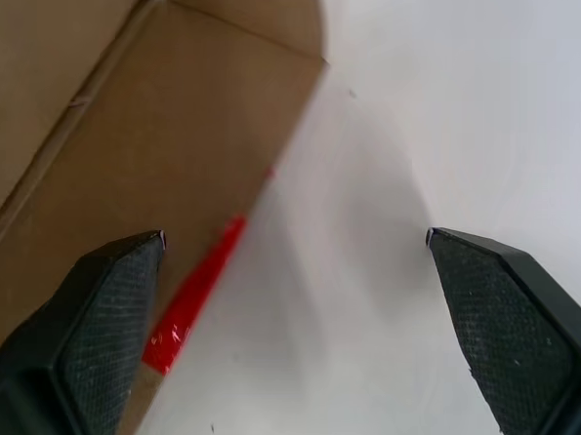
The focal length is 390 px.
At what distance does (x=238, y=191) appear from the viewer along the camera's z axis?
0.111 m

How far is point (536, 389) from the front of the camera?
0.064m

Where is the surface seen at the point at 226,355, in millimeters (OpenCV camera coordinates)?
(-17, 37, 104)

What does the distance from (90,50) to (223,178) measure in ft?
0.188

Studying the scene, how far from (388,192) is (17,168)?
0.354ft

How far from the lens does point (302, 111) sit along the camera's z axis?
0.387 feet

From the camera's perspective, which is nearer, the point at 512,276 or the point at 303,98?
the point at 512,276

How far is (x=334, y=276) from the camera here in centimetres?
10.9

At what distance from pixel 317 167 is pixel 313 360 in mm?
55

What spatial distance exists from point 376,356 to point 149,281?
0.062 m

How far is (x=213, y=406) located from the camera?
0.332ft

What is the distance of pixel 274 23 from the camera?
0.383 feet

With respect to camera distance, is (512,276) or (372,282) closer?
(512,276)

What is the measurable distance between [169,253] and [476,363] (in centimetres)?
7.9

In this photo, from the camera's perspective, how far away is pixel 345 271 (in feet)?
0.359

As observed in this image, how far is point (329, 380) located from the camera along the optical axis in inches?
4.11

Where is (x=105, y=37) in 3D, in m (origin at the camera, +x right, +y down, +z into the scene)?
(-0.058, -0.056, 0.116)

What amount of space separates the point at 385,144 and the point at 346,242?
3.2 cm

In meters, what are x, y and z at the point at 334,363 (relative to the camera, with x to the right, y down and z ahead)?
(0.012, 0.040, 0.105)

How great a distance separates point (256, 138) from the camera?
0.115 metres

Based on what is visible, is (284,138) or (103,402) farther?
(284,138)
